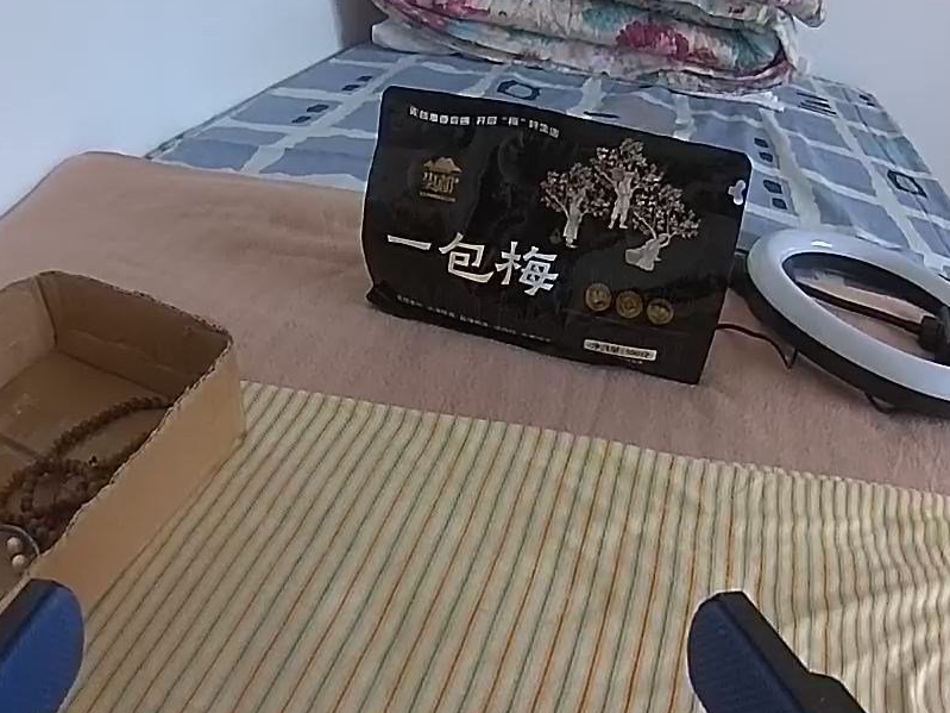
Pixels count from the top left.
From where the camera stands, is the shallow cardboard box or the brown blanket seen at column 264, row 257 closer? The shallow cardboard box
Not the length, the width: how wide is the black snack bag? 0.146 m
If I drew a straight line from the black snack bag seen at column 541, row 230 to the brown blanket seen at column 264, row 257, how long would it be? 0.227 m
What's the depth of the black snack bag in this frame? 0.438 m
